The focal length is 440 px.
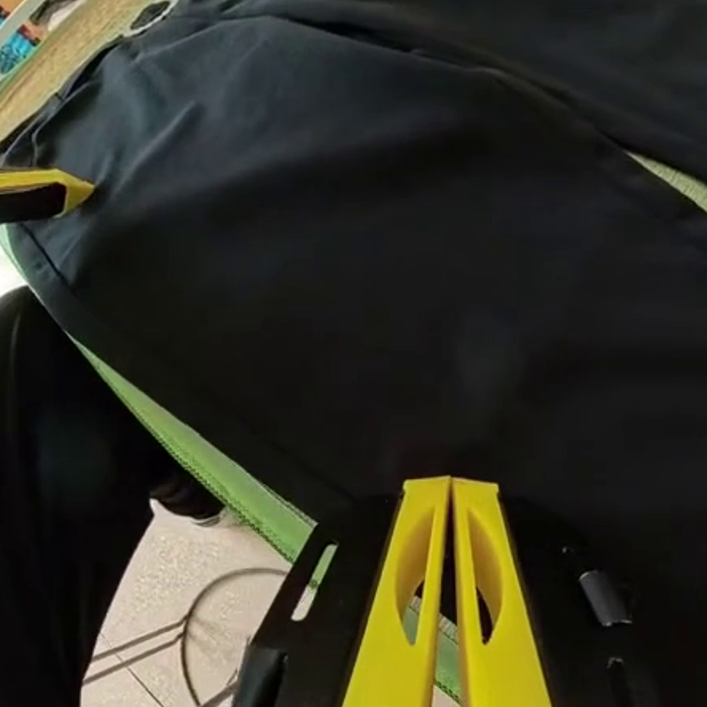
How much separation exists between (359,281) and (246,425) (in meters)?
0.072

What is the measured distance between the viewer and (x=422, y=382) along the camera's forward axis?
0.165m

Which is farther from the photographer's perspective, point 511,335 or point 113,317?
point 113,317

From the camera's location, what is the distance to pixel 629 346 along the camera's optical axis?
14.7cm

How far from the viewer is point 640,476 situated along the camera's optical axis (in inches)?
5.24

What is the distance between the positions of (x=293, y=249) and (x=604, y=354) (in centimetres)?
13.1

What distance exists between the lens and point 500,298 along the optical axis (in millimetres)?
166

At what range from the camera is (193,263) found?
8.27 inches

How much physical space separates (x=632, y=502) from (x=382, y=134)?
185mm

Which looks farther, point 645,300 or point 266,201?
point 266,201

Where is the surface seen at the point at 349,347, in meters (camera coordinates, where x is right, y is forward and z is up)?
(-0.002, 0.175, 0.002)

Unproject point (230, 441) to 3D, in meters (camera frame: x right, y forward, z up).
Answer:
(-0.050, 0.178, -0.033)

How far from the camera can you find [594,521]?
0.133 m

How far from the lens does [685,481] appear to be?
12.7 centimetres

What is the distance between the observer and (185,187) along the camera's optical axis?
8.85 inches

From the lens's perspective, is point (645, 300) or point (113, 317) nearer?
point (645, 300)

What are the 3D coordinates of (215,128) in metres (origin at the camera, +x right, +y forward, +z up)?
(-0.077, 0.236, 0.125)

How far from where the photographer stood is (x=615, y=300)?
0.505ft

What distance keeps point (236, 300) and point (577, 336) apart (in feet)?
0.451

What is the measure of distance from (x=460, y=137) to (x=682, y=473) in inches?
6.59

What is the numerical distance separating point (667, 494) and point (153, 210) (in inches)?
10.54
